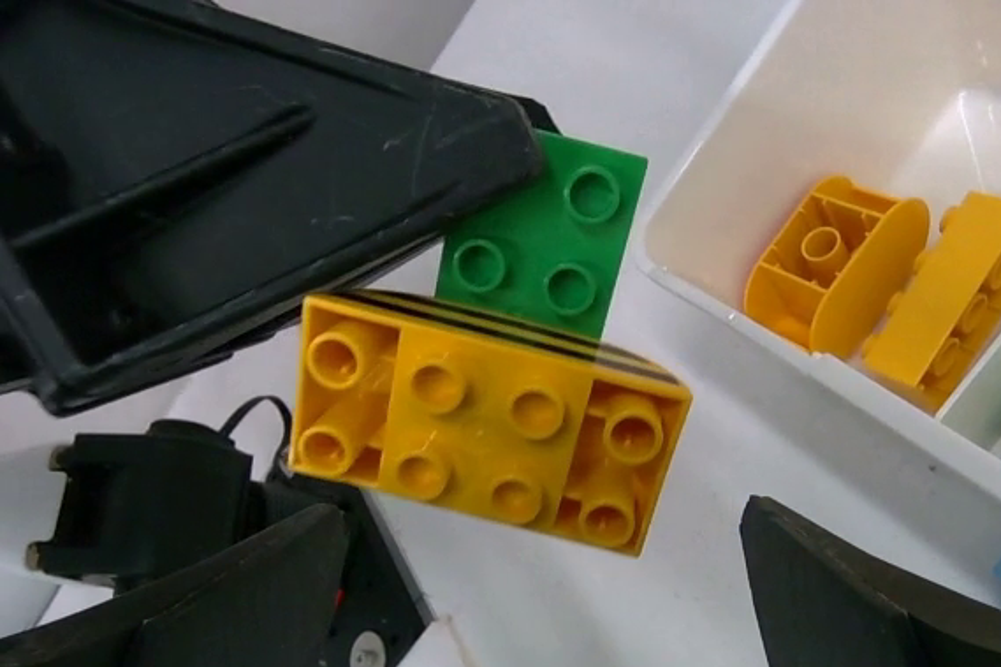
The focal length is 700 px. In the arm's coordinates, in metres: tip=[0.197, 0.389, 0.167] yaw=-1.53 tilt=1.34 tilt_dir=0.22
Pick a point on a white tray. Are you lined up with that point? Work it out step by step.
White tray: pixel (936, 101)
Going straight down, the gripper lands at: (793, 601)
Gap right in the picture ≈ 0.088 m
Gap up in the picture ≈ 0.169 m
Picture right, in the arm's axes = (cos(yaw), sin(yaw)) = (cos(-1.53), sin(-1.53)) = (0.041, -0.999)
Picture up, in the arm's axes = (-sin(yaw), cos(yaw)) = (0.999, 0.041)
Move = gap right · picture right + gap up · picture up = 0.088 · (0.041, -0.999) + 0.169 · (0.999, 0.041) = (0.172, -0.081) m
New position = tip + move = (0.197, 0.389) + (0.172, -0.081) = (0.369, 0.308) m
Distance to move = √(0.172² + (-0.081)²) = 0.190 m
Lined up (within 0.02 m)? 0.190 ≥ 0.02, so no
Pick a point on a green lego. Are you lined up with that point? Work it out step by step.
Green lego: pixel (537, 259)
Going straight down, the gripper lands at: (793, 601)
Gap right in the picture ≈ 0.029 m (measured parallel to the ground, though from here the point appears left of the landing spot)
Gap up in the picture ≈ 0.033 m
Picture right, in the arm's axes = (cos(yaw), sin(yaw)) = (cos(-1.53), sin(-1.53)) = (0.041, -0.999)
Picture up, in the arm's axes = (-sin(yaw), cos(yaw)) = (0.999, 0.041)
Move = gap right · picture right + gap up · picture up = 0.029 · (0.041, -0.999) + 0.033 · (0.999, 0.041) = (0.034, -0.028) m
New position = tip + move = (0.197, 0.389) + (0.034, -0.028) = (0.231, 0.361) m
Distance to move = √(0.034² + (-0.028)²) = 0.044 m
Lined up (within 0.02 m)? 0.044 ≥ 0.02, so no
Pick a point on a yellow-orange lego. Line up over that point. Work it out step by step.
Yellow-orange lego: pixel (467, 409)
Going straight down, the gripper lands at: (793, 601)
Gap right in the picture ≈ 0.020 m (measured parallel to the ground, though from here the point appears left of the landing spot)
Gap up in the picture ≈ 0.004 m
Picture right, in the arm's axes = (cos(yaw), sin(yaw)) = (cos(-1.53), sin(-1.53)) = (0.041, -0.999)
Picture up, in the arm's axes = (-sin(yaw), cos(yaw)) = (0.999, 0.041)
Move = gap right · picture right + gap up · picture up = 0.020 · (0.041, -0.999) + 0.004 · (0.999, 0.041) = (0.005, -0.020) m
New position = tip + move = (0.197, 0.389) + (0.005, -0.020) = (0.202, 0.369) m
Distance to move = √(0.005² + (-0.020)²) = 0.021 m
Lined up to begin with (within 0.02 m)? 0.021 ≥ 0.02, so no
